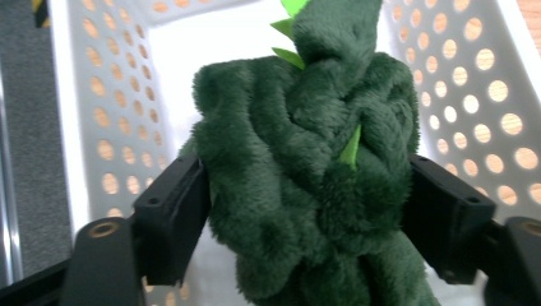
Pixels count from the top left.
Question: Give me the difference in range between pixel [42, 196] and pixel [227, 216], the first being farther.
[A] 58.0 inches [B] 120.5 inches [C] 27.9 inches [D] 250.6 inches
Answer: C

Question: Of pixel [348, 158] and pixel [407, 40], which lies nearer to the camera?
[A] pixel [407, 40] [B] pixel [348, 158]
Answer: B

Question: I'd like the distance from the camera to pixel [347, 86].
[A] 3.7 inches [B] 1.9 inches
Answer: A

